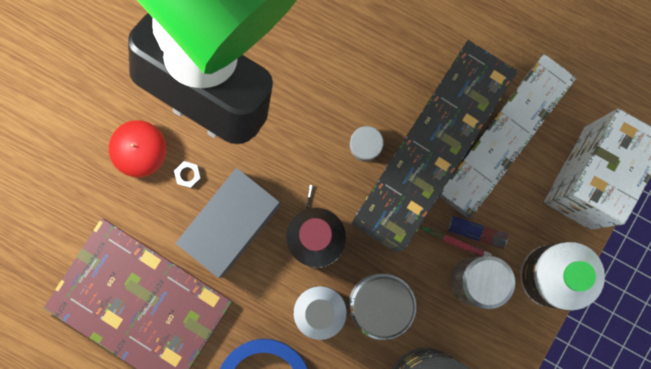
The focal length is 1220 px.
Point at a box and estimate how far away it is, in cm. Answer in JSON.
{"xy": [507, 135], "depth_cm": 133.5}
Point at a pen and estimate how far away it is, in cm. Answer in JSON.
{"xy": [456, 242], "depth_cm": 135.7}
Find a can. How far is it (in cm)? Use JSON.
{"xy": [483, 282], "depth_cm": 122.7}
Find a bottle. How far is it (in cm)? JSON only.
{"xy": [320, 313], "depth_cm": 122.4}
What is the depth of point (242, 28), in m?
0.896
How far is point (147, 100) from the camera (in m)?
1.376
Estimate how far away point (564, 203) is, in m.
1.286
